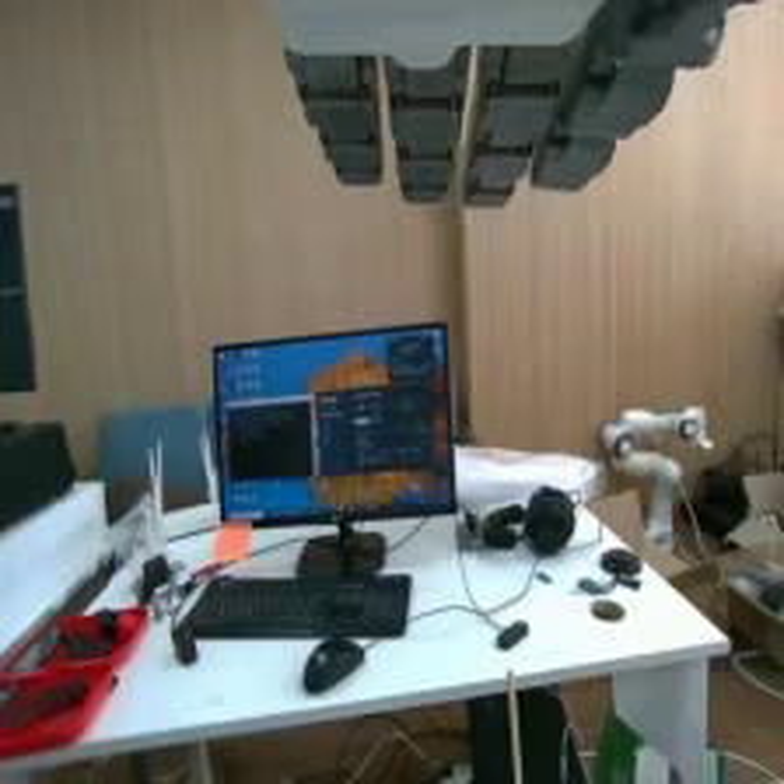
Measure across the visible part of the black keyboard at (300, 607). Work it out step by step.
Real span ≈ 43.1 cm
Opposite edges: (190, 610), (407, 605)
Span in pixels = √((407 − 190)² + (610 − 605)²) = 217 px
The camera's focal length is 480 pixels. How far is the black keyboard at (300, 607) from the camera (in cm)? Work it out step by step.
Distance from the camera = focal length × real span ÷ span in pixels = 480 × 43.1 ÷ 217 = 95.3 cm
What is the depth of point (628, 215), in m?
2.62
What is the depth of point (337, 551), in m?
1.11
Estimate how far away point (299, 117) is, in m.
2.59
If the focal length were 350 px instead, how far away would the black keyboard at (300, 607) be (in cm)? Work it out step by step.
Distance from the camera = focal length × real span ÷ span in pixels = 350 × 43.1 ÷ 217 = 69.5 cm
